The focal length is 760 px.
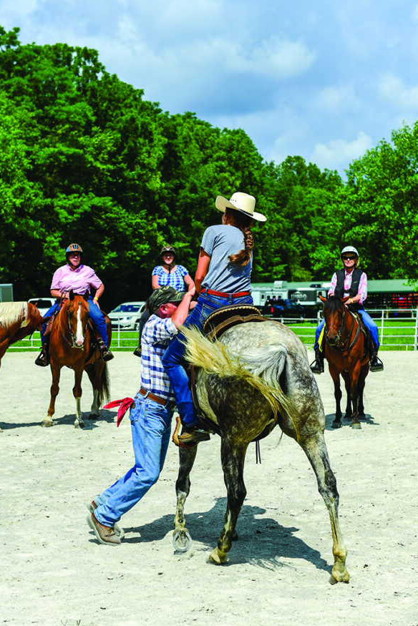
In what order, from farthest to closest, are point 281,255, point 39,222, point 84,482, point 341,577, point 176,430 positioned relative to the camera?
point 281,255, point 39,222, point 84,482, point 176,430, point 341,577

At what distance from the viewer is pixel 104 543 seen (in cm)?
630

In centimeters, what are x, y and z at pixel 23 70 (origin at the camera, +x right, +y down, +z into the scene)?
(-1103, -1440, 4505)

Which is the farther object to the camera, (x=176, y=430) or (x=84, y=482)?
(x=84, y=482)

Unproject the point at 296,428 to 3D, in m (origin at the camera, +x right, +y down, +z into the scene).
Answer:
(0.64, 0.84, 5.49)

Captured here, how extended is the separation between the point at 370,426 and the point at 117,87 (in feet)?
137

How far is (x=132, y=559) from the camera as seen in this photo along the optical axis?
5.95m

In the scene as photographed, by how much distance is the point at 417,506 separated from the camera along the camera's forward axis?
736 centimetres

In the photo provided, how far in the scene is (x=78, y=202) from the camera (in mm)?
42165

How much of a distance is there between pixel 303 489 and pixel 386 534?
1.70 metres

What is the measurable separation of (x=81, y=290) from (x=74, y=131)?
107ft

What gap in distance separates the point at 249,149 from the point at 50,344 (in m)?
53.3

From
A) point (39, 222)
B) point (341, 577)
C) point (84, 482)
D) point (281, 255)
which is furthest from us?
point (281, 255)

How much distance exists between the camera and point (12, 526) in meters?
6.80

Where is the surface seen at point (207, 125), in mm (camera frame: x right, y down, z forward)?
(-105, -17332, 70305)

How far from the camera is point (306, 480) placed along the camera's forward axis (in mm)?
8564

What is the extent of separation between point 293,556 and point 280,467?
3.30 metres

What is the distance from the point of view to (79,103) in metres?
44.2

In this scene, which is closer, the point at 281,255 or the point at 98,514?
the point at 98,514

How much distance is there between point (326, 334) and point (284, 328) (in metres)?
5.91

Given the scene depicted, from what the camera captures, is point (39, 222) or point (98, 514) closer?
point (98, 514)

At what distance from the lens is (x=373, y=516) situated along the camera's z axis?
23.0 feet

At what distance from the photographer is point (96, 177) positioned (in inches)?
1796
